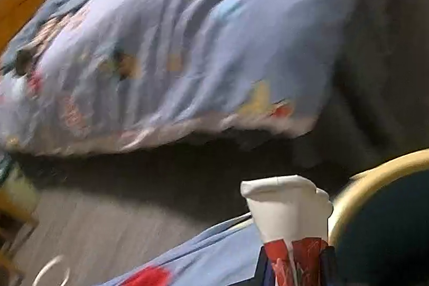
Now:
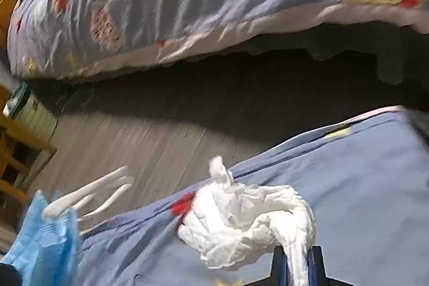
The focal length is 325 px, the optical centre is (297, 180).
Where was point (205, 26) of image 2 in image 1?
[150, 123]
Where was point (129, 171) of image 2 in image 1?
[102, 246]
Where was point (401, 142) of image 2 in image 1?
hidden
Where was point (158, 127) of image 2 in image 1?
[126, 206]
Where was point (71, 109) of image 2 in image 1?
[51, 183]
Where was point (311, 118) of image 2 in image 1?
hidden
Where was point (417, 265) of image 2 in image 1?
out of view
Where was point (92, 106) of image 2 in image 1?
[70, 182]
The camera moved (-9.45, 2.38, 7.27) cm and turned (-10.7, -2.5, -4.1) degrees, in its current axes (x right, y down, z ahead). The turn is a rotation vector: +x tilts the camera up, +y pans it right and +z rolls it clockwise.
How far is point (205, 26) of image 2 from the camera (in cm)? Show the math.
In image 1: (150, 123)
Lens distortion: too large to triangulate
Depth ≈ 49.9 cm
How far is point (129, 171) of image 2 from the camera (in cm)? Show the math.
In image 1: (102, 246)
Lens distortion: too large to triangulate
Depth ≈ 82.8 cm
